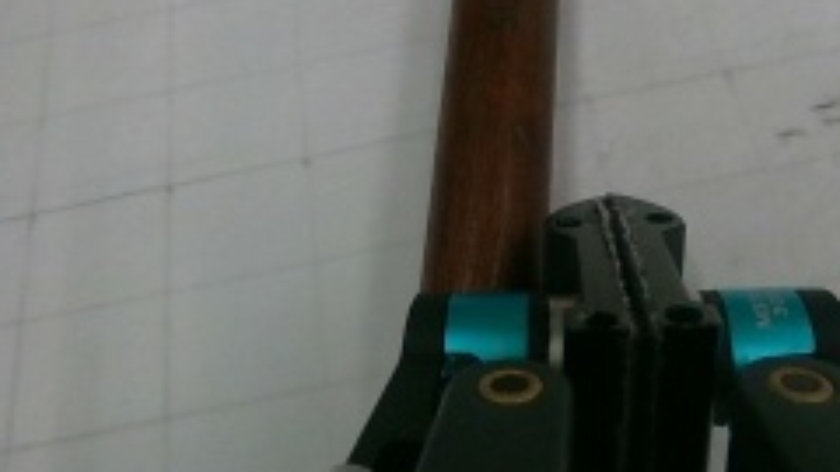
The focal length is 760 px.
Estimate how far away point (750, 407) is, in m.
0.065
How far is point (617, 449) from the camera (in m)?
0.076
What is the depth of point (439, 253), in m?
0.094
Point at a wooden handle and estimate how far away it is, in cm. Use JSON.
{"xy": [495, 141], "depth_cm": 9.8}
